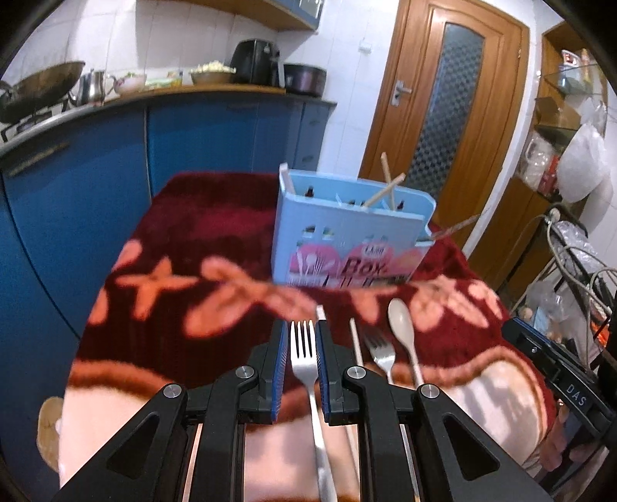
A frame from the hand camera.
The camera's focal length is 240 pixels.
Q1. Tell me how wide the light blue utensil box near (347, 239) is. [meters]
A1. approximately 0.124m

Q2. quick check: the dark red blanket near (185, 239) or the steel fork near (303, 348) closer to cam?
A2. the steel fork

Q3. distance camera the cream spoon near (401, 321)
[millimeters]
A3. approximately 232mm

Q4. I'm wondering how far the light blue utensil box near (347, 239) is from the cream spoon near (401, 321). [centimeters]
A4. approximately 10.4cm

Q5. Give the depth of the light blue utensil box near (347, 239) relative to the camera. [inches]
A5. approximately 8.9in

